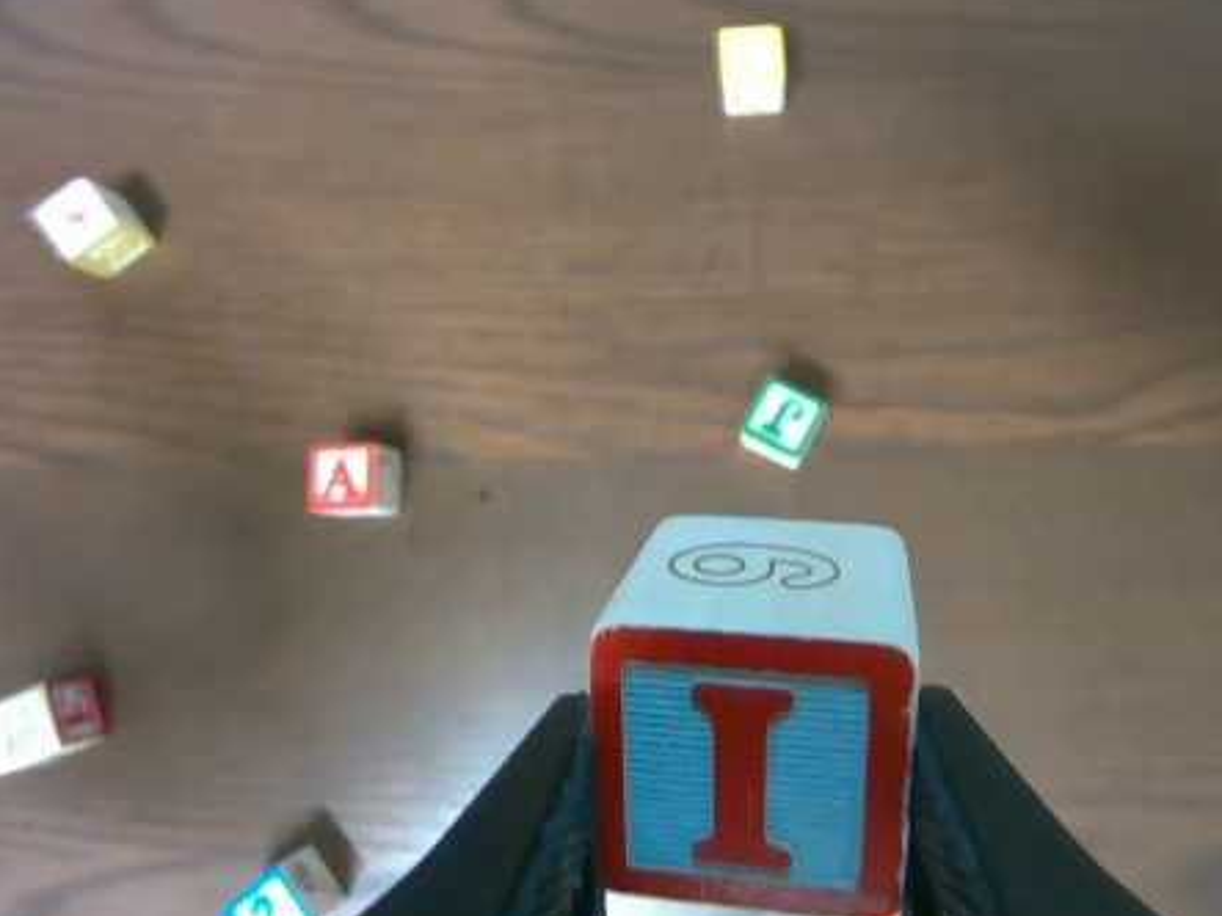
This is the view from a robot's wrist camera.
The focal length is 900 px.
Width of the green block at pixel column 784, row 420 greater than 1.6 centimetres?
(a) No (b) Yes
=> b
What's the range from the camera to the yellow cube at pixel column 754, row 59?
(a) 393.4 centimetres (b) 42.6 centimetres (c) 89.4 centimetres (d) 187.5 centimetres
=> b
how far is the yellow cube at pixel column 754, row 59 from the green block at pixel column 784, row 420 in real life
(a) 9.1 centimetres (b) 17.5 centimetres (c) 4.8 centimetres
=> b
